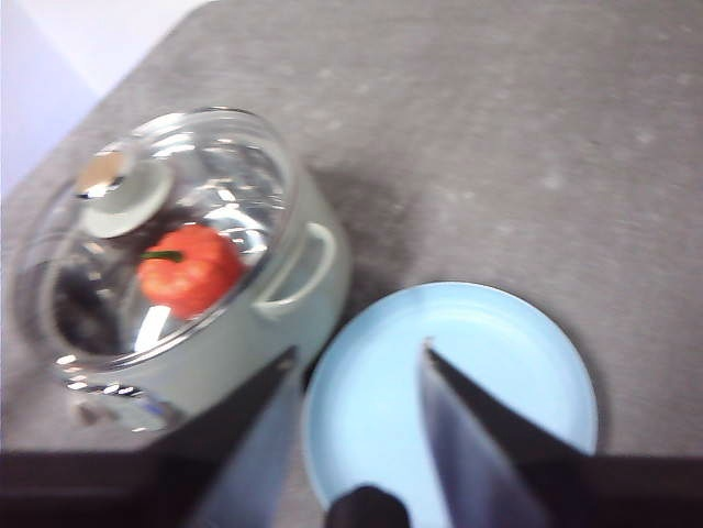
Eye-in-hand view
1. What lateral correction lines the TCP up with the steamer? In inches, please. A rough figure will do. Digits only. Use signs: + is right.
-2
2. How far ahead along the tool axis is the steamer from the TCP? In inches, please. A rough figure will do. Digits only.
7
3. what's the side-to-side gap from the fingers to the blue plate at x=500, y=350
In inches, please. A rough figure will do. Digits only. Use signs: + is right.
4
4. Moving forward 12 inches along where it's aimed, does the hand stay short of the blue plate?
No
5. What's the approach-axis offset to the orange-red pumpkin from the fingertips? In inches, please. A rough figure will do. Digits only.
10
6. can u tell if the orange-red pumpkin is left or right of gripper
left
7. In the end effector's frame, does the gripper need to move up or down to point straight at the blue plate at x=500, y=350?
down
